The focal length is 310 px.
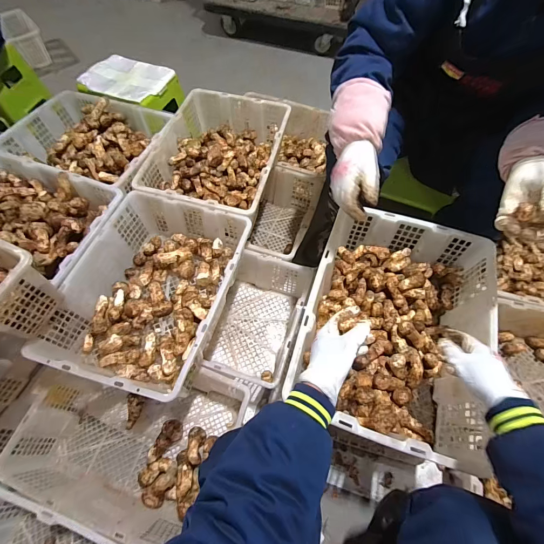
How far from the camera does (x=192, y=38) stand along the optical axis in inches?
77.13

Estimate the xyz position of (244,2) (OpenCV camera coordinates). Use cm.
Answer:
(-15.9, -156.7, 180.3)

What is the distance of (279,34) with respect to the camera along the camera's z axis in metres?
1.882

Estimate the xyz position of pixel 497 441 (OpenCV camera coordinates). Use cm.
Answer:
(29.7, 22.3, 40.8)

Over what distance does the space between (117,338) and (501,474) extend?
777 millimetres

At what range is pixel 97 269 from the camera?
2.626 ft

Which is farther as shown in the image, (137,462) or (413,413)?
(137,462)

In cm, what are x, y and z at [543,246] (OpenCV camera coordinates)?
(41.2, -3.9, 46.9)

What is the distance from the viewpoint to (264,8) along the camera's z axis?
179.1cm

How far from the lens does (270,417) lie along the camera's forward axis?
38.4cm

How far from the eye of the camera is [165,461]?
2.627 feet

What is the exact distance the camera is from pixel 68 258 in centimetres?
75.5

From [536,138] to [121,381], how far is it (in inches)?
34.77

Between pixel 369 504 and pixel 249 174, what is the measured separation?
0.990 m

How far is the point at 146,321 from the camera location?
0.810 meters

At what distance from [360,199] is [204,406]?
71.6 centimetres

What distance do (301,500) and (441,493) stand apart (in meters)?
0.244

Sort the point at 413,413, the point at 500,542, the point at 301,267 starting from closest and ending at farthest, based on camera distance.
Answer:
the point at 500,542, the point at 413,413, the point at 301,267

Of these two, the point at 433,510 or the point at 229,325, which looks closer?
the point at 433,510

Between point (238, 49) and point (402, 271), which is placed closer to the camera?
point (402, 271)

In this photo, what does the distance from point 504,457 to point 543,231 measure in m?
0.342

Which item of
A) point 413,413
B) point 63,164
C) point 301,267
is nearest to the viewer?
point 413,413

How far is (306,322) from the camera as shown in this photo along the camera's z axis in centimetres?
61.1
